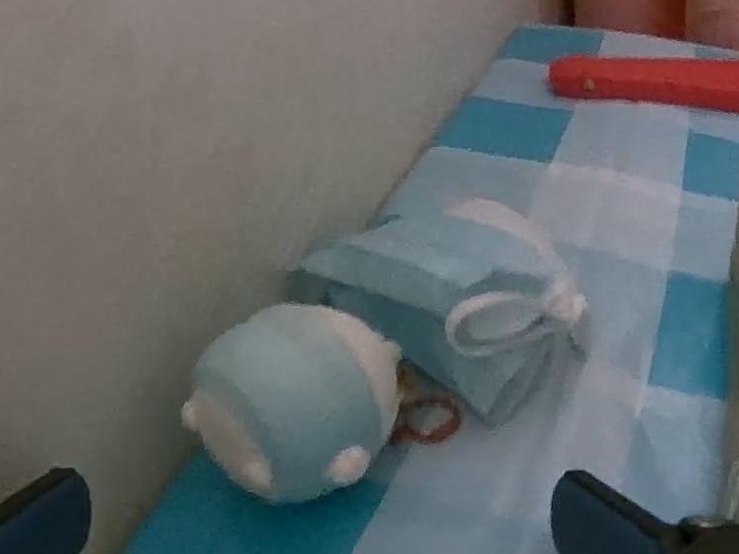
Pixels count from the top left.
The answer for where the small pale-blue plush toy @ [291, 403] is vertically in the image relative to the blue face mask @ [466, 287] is down.
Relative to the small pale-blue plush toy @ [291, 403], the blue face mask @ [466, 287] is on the right in the image.
